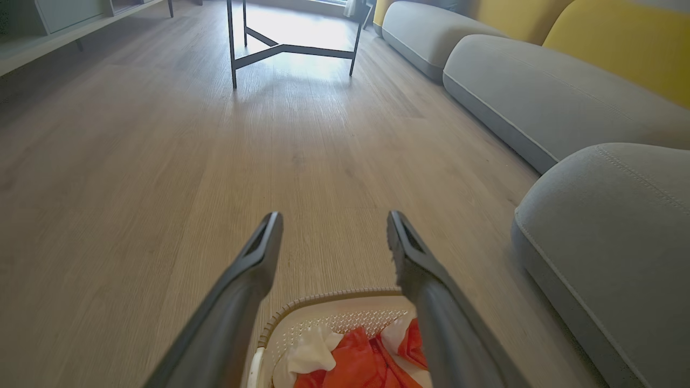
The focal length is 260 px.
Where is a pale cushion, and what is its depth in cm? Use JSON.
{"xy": [559, 106], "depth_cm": 88.7}
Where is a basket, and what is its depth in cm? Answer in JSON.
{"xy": [367, 307], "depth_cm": 39.7}
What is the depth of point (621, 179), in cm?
42.4
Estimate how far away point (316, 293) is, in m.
0.529
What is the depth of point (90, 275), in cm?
48.6
